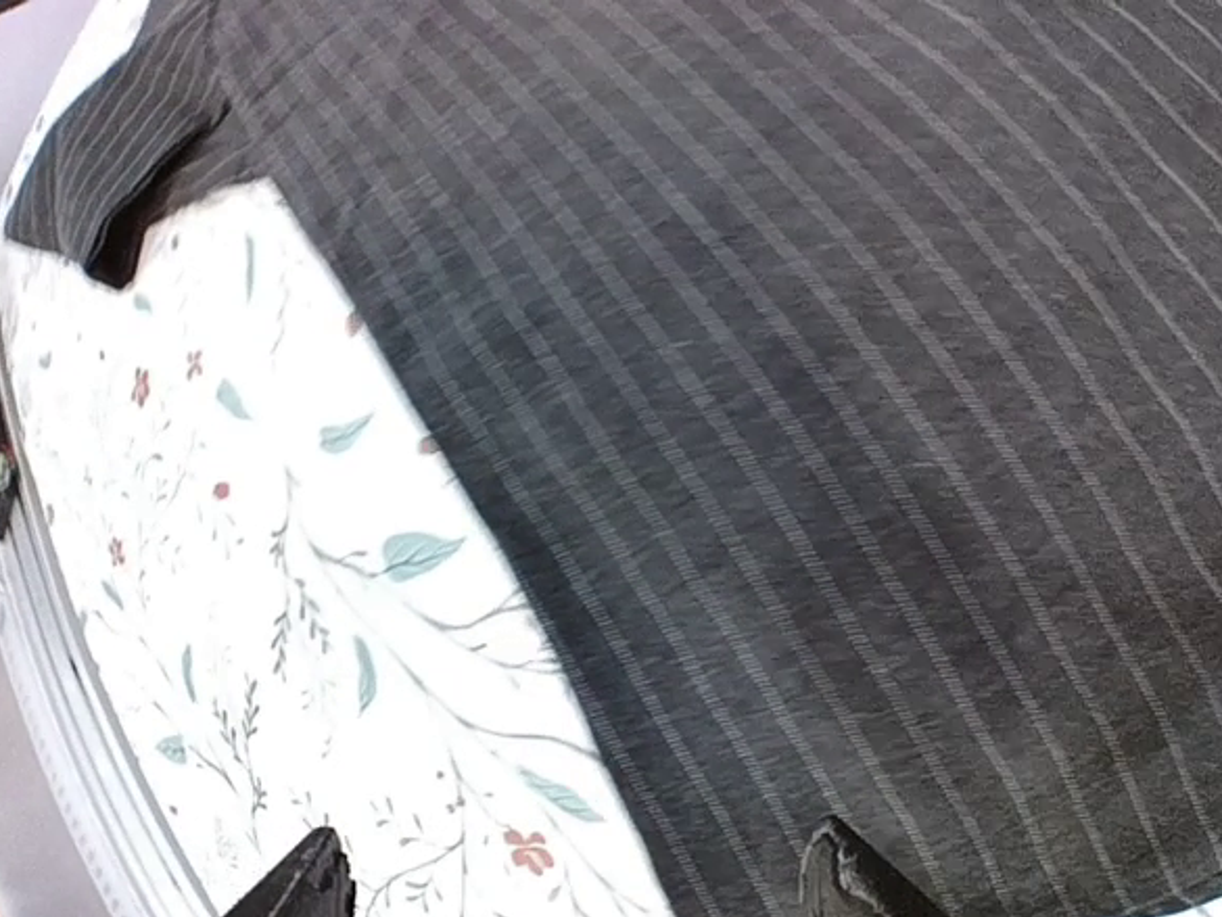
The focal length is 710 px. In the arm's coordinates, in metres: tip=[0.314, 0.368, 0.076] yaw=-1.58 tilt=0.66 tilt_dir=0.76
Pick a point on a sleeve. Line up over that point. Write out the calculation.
Sleeve: at (141, 126)
Where the gripper would land: (719, 729)
Gap right in the image ≈ -0.234 m
Gap up in the image ≈ 0.225 m
Image right, in the arm's axes = (cos(yaw), sin(yaw)) = (cos(-1.58), sin(-1.58)) = (-0.009, -1.000)
Image up, in the arm's axes = (-sin(yaw), cos(yaw)) = (1.000, -0.009)
Move = gap right × image right + gap up × image up = -0.234 × (-0.009, -1.000) + 0.225 × (1.000, -0.009) = (0.227, 0.232) m
Target = tip + move = (0.314, 0.368) + (0.227, 0.232) = (0.541, 0.600) m
Length of the move = √(0.227² + 0.232²) = 0.325 m
Lined up to begin with (within 0.02 m)? 0.325 ≥ 0.02, so no
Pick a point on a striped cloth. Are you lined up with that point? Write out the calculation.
Striped cloth: at (801, 322)
Where the gripper would land: (719, 729)
Gap right in the image ≈ 0.021 m
Gap up in the image ≈ 0.090 m
Image right, in the arm's axes = (cos(yaw), sin(yaw)) = (cos(-1.58), sin(-1.58)) = (-0.009, -1.000)
Image up, in the arm's axes = (-sin(yaw), cos(yaw)) = (1.000, -0.009)
Move = gap right × image right + gap up × image up = 0.021 × (-0.009, -1.000) + 0.090 × (1.000, -0.009) = (0.090, -0.022) m
Target = tip + move = (0.314, 0.368) + (0.090, -0.022) = (0.404, 0.346) m
Length of the move = √(0.090² + (-0.022)²) = 0.093 m
Lined up (within 0.02 m)? 0.093 ≥ 0.02, so no
